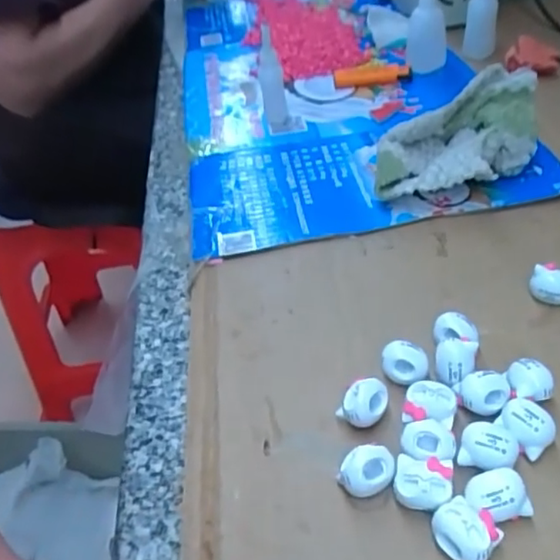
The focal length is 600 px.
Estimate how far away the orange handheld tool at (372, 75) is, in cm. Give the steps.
Edges: (333, 77), (411, 73)
True span across the line of sight ≈ 8.0 cm
Span in the image = √((411 − 333)² + (77 − 73)²) = 78 px
Distance = focal length × true span ÷ span in the image = 600 × 8.0 ÷ 78 = 61.5 cm
